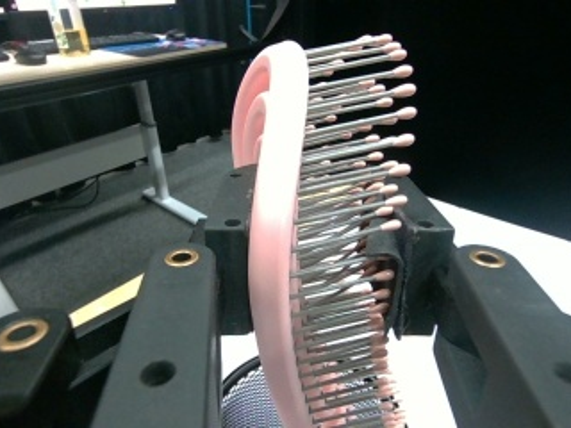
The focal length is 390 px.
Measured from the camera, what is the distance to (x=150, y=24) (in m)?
1.75

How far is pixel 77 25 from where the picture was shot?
1.15 m

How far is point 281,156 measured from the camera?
0.260ft

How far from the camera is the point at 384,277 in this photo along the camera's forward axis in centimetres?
8.8

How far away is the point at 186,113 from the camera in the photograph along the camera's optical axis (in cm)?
232.6

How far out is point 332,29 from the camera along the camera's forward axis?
1.25 metres

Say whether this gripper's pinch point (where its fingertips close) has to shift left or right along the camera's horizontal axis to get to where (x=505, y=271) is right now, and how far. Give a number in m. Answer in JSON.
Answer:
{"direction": "right", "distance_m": 0.032}

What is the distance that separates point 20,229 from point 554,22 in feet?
6.67

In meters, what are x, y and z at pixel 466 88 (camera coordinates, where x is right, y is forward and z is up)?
(0.471, 0.999, 0.327)

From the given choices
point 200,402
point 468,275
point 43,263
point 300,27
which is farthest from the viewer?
point 43,263

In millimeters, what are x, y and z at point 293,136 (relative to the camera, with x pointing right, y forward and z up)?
(2, 81, 16)

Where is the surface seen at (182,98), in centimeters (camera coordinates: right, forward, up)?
(-60.0, 226.8, 67.4)

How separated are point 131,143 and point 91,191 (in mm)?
484

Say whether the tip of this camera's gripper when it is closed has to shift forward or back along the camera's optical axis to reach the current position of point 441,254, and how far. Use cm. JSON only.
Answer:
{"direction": "back", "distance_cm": 2.6}

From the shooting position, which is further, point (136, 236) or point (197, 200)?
point (197, 200)

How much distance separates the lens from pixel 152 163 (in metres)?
1.75

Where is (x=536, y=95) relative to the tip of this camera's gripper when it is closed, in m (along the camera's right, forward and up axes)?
(0.576, 0.785, 0.280)

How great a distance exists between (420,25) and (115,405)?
1182 millimetres

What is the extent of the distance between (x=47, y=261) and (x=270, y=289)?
1.73 meters

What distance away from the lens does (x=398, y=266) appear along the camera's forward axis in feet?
0.28

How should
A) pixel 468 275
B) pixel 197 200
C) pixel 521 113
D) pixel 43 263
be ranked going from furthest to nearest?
pixel 197 200, pixel 43 263, pixel 521 113, pixel 468 275

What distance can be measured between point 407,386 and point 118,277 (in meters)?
1.34

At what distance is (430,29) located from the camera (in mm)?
1014

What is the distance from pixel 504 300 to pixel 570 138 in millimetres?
1033

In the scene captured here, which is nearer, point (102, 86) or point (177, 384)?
point (177, 384)

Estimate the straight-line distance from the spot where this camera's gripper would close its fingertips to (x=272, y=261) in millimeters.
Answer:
38
